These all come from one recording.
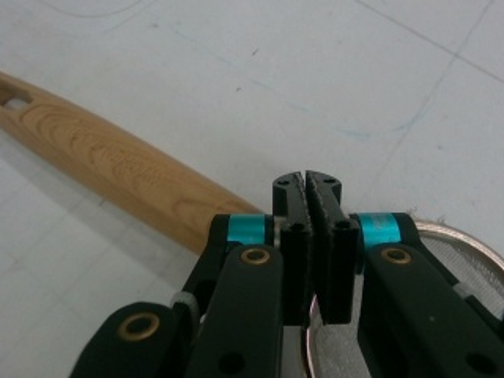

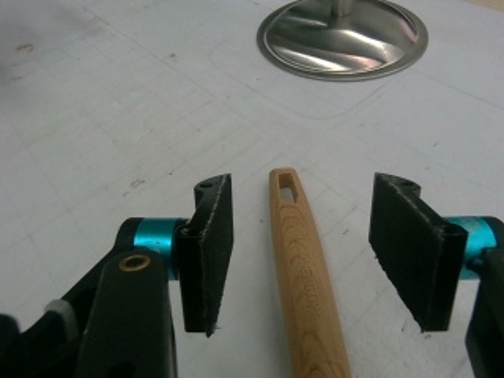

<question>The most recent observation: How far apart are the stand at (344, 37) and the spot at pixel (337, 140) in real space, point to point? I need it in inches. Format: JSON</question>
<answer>{"answer_in": 4.4}</answer>
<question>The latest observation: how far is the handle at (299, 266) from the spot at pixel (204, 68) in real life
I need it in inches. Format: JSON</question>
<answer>{"answer_in": 7.8}</answer>
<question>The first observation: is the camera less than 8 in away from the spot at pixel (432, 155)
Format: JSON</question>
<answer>{"answer": true}</answer>
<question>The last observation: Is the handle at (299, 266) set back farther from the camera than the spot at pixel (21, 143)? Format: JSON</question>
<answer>{"answer": false}</answer>
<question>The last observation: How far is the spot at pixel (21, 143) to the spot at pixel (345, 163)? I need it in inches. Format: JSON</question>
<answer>{"answer_in": 9.0}</answer>
